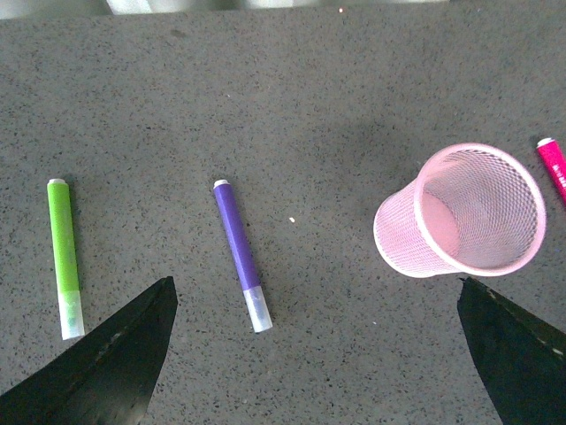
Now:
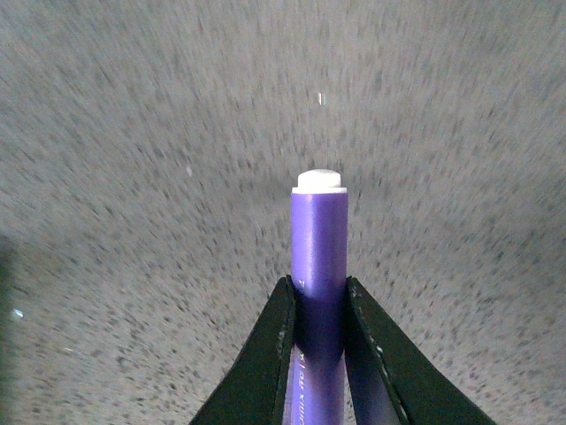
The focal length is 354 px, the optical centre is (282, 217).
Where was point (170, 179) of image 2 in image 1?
[155, 138]
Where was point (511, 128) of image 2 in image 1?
[327, 104]
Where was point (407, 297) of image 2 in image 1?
[280, 184]
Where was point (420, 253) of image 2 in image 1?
[285, 164]
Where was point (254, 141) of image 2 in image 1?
[198, 117]
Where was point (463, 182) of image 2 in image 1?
[305, 130]
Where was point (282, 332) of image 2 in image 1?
on the gripper
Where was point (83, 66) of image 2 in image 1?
[104, 86]
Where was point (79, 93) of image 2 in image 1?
[103, 99]
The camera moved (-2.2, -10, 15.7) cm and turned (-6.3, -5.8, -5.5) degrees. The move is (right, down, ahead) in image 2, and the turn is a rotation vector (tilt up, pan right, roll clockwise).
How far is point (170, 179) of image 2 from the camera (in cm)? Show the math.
Match in image 1: (155, 138)
Lens distortion: small
Without the rotation = (155, 138) rotated by (6.3, 5.8, 5.5) degrees = (201, 89)
Parallax in y = 89 - 179 = -90 px
Pixels from centre = 89 - 217 = -128 px
Depth = (focal length * move down - pixels from centre * move ahead) / parallax = (354 * (-10) - (-128) * 15.7) / (-90) = (-3540 - (-2009.6)) / (-90) = -1530.4 / (-90) = 17.0 cm
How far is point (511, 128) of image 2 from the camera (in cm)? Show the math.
Match in image 1: (327, 104)
Lens distortion: small
Without the rotation = (327, 104) rotated by (6.3, 5.8, 5.5) degrees = (380, 64)
Parallax in x = 380 - 511 = -131 px
Pixels from centre = 380 - 282 = 98 px
Depth = (focal length * move right - pixels from centre * move ahead) / parallax = (354 * (-2.2) - 98 * 15.7) / (-131) = (-778.8 - 1538.6) / (-131) = -2317.4 / (-131) = 17.7 cm
